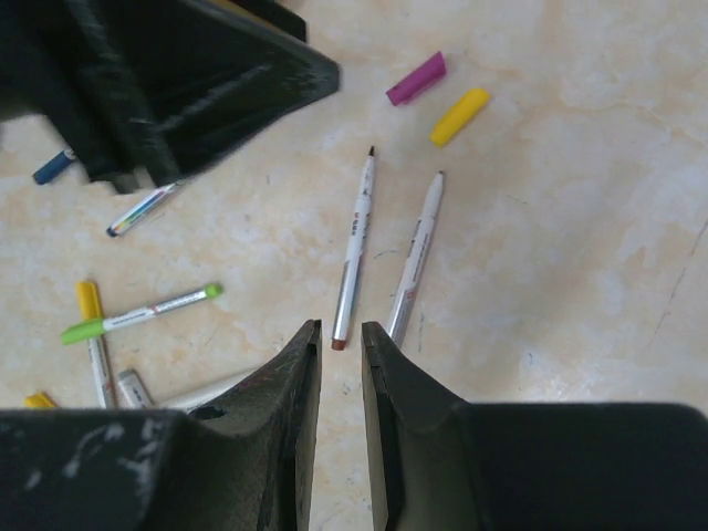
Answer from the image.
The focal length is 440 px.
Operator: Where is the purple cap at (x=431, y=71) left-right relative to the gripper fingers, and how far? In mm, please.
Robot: 53 mm to the right.
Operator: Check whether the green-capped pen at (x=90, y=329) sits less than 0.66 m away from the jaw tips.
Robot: Yes.
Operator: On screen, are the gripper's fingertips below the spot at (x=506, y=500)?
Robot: No.
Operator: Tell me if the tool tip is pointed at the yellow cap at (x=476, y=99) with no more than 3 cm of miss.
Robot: No.
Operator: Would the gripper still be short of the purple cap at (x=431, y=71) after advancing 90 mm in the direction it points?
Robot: Yes.
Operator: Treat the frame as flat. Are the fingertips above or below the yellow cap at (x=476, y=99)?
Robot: Below.
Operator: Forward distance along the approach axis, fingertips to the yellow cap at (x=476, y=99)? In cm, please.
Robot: About 16.6 cm.
